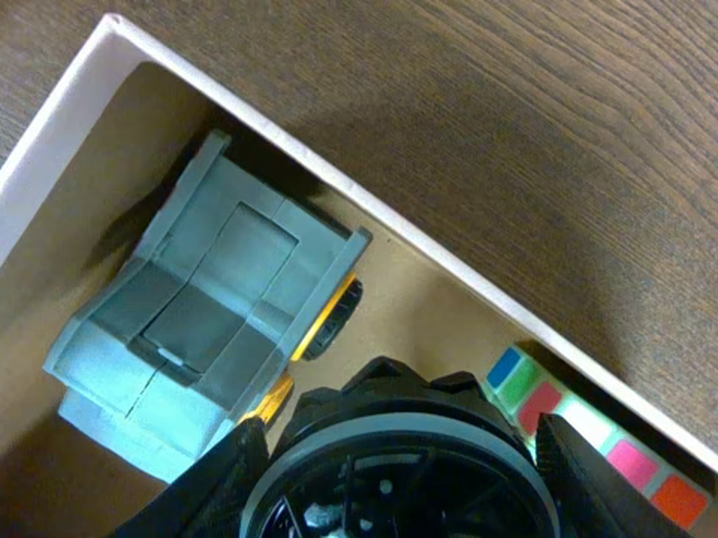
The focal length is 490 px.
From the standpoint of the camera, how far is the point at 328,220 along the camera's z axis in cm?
12.5

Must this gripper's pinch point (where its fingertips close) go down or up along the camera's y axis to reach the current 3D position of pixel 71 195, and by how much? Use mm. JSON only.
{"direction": "up", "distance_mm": 50}

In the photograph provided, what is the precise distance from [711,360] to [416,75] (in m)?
0.165

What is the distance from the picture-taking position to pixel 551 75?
179 mm

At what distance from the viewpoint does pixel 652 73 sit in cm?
17.7

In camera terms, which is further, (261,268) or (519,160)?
(519,160)

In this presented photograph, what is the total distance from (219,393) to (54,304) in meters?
0.052

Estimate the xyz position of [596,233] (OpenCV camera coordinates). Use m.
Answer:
(0.093, -0.014, 0.185)

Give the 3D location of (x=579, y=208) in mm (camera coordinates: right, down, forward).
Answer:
(86, -24, 184)

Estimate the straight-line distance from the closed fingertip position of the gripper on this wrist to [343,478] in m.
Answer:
0.020

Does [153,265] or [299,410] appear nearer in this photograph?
[299,410]

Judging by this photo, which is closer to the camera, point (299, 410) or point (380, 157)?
point (299, 410)

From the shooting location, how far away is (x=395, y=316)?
190 mm

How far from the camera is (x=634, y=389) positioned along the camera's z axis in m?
0.190

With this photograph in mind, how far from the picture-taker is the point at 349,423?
77mm

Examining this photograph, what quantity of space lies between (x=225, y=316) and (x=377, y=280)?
0.249 ft

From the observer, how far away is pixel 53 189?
9.8 cm

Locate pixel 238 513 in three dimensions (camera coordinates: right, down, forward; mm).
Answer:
(-20, 40, 81)

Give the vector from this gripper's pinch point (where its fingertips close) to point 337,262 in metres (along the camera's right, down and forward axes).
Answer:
(-0.010, -0.036, 0.028)

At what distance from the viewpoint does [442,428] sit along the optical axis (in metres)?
0.076

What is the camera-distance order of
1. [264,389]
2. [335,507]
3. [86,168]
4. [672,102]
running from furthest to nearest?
1. [672,102]
2. [264,389]
3. [86,168]
4. [335,507]

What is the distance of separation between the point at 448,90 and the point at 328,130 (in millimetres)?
48

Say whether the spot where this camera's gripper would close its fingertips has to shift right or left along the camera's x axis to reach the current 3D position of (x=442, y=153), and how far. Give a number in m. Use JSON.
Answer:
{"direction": "right", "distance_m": 0.027}

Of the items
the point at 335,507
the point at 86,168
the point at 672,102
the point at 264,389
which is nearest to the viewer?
the point at 335,507

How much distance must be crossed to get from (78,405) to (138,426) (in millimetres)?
22

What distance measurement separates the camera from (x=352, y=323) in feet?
0.623

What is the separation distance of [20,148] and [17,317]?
47mm
